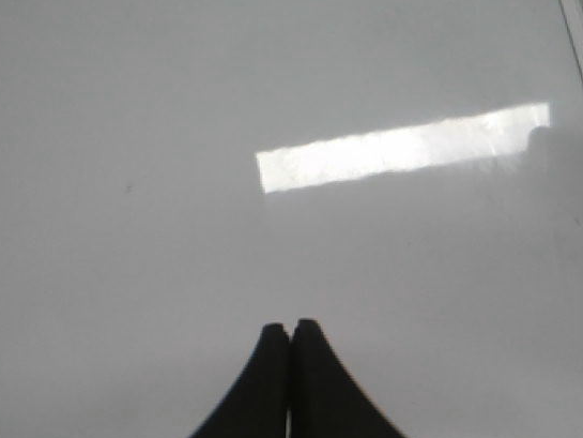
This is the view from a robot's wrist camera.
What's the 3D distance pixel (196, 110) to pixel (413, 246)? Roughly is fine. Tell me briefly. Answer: ~148 mm
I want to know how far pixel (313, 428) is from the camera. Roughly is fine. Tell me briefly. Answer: I'd say 75 mm.
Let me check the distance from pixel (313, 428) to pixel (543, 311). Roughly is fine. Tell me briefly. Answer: I'd say 192 mm.
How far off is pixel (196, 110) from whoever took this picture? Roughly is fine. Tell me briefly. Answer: About 307 mm.
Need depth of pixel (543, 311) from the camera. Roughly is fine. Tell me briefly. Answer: Roughly 233 mm from the viewpoint.
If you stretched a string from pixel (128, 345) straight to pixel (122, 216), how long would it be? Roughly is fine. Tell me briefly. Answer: I get 71 mm.
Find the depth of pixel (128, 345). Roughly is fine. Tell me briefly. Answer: Its depth is about 260 mm.
